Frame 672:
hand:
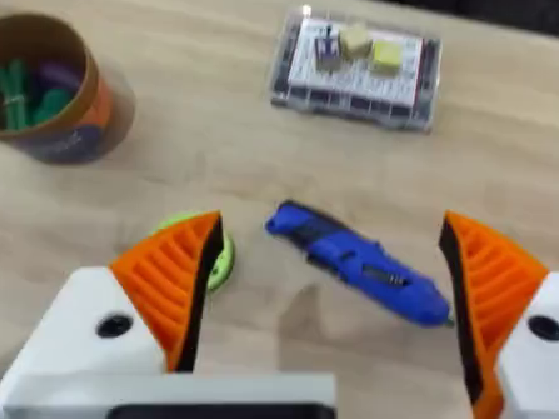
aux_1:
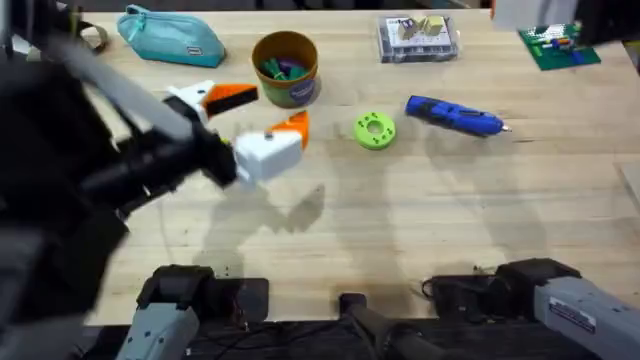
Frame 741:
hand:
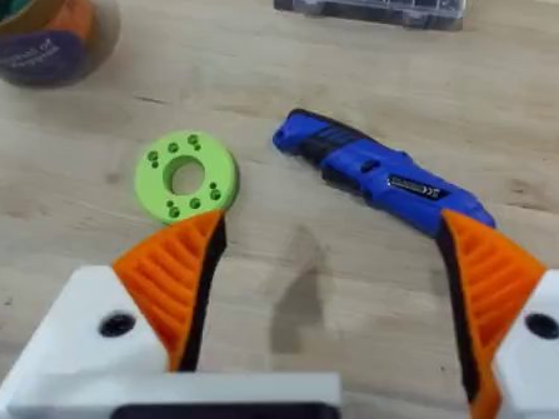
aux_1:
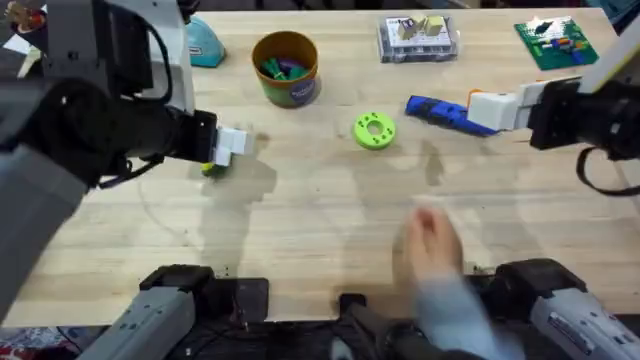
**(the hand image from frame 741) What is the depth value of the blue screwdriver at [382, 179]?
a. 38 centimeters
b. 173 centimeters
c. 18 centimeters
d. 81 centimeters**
a. 38 centimeters

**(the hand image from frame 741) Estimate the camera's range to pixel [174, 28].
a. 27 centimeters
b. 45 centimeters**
b. 45 centimeters

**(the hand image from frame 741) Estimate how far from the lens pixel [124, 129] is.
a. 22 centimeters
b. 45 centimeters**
b. 45 centimeters

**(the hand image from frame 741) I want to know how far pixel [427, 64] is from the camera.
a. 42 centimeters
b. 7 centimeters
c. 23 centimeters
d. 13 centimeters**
a. 42 centimeters

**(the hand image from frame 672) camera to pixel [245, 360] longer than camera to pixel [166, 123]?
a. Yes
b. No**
b. No

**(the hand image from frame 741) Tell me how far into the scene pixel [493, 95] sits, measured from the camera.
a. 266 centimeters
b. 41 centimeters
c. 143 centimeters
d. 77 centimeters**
b. 41 centimeters

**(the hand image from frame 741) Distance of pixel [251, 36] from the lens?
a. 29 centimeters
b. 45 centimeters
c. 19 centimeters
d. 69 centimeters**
b. 45 centimeters

